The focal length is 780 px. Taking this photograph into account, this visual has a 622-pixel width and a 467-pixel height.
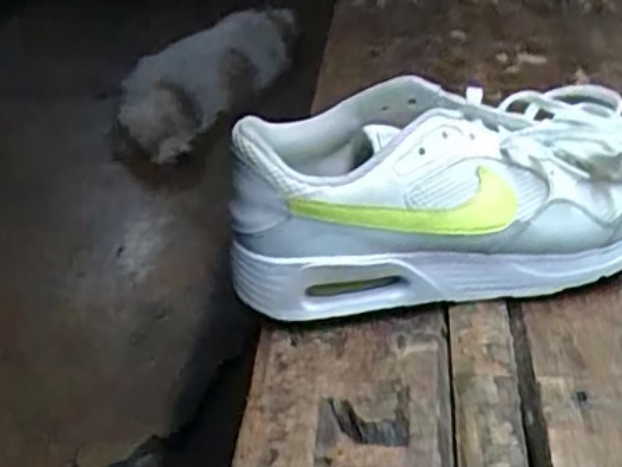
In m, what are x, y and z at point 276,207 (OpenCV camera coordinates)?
(-0.017, -0.013, 0.387)

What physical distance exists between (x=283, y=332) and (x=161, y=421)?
3.561 ft

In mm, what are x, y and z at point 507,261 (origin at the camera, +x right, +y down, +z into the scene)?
(104, 15, 409)

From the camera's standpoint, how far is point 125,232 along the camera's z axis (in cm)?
172.7

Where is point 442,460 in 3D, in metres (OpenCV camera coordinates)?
(0.059, 0.102, 0.349)

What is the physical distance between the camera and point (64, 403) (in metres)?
1.435

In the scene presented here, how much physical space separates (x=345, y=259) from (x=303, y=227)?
2.8 centimetres

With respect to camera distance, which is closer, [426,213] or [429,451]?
[429,451]

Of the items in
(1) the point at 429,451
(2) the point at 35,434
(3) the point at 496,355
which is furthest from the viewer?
(2) the point at 35,434

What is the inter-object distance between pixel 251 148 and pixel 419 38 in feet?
1.300

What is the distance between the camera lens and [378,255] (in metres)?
0.401

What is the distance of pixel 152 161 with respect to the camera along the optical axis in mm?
2091

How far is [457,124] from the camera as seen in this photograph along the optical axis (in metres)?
0.407

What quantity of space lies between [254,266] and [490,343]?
0.421ft

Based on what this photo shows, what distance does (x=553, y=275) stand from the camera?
415 mm

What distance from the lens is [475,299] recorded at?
1.381ft

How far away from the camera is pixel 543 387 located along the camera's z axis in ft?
1.228

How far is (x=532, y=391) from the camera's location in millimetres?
374

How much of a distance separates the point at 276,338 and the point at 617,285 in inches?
7.43

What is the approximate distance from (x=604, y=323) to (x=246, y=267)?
0.191m

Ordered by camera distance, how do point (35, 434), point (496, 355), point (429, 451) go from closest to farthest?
point (429, 451) < point (496, 355) < point (35, 434)

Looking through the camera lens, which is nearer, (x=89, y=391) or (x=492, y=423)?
(x=492, y=423)

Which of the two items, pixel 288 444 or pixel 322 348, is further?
pixel 322 348
